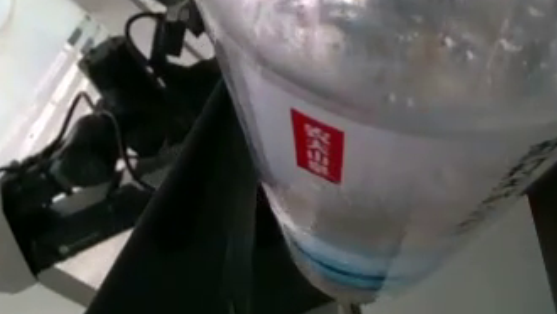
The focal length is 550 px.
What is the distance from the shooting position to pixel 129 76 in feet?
1.910

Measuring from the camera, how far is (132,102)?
0.592 meters

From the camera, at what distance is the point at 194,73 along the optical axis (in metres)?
0.594

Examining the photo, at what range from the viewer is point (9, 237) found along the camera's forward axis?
0.663 meters

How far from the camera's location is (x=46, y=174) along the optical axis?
645 mm

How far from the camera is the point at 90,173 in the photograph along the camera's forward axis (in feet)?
2.065

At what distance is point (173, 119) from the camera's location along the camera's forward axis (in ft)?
1.965

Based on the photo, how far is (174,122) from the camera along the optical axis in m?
0.600

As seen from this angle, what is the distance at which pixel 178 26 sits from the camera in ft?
1.869
